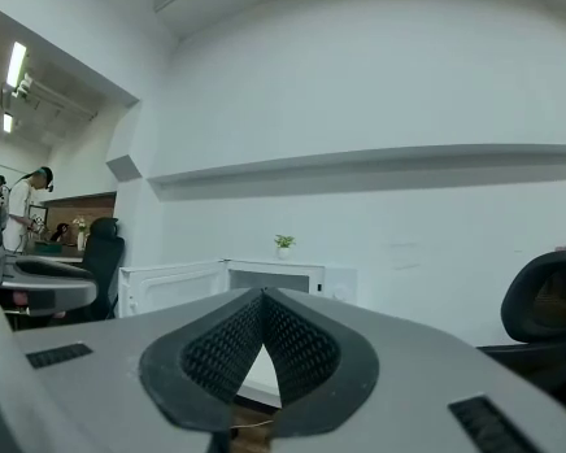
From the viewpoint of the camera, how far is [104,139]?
5.734 ft

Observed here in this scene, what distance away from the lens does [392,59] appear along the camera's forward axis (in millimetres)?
765

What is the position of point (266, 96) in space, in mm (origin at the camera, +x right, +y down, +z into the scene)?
(-84, -755, 982)

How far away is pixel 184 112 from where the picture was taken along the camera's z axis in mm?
1188

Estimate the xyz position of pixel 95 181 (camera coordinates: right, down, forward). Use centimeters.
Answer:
(-223.4, -45.5, 169.1)

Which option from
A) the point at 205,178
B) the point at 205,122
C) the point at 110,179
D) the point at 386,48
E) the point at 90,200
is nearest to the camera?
the point at 386,48

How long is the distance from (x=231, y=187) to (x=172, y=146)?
573 millimetres

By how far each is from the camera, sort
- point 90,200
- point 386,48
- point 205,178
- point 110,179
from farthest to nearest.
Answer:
point 90,200, point 110,179, point 205,178, point 386,48

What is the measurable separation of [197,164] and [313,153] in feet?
2.33

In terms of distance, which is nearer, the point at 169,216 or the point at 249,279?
the point at 249,279

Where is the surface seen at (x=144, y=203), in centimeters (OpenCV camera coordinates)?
(-104.7, -14.7, 127.0)

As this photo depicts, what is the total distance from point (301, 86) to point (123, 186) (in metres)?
1.58

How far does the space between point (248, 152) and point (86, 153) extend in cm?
292.3

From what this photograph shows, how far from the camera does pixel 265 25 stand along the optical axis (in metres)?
1.05

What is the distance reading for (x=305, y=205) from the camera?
3.414ft

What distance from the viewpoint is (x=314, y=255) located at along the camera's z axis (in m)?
1.01

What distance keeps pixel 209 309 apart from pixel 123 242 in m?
1.58

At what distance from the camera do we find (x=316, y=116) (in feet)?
2.90

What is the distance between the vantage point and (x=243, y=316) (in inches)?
3.61

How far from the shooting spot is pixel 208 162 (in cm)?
106.5

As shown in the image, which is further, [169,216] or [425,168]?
[169,216]

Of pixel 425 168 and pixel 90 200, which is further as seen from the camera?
pixel 90 200

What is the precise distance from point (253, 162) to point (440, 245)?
40.38 inches
